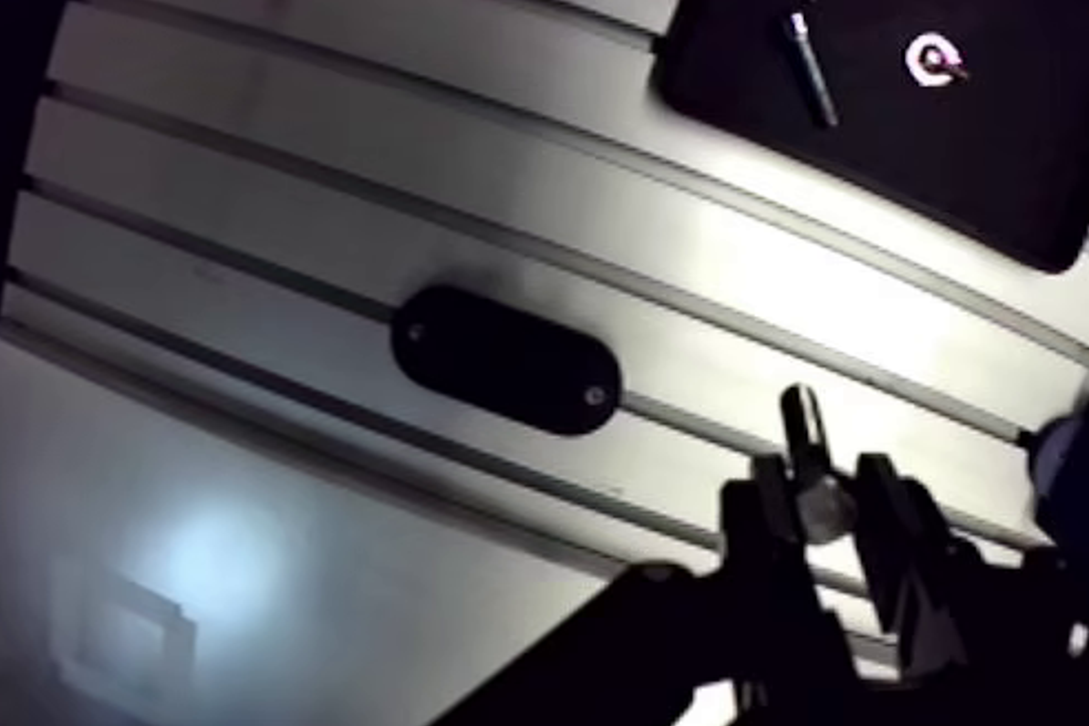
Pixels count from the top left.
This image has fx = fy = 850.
In real life, the black oval fixture plate at (503,359) is about 4.1 inches long.
The black oval fixture plate at (503,359) has a width of 1.7 inches.
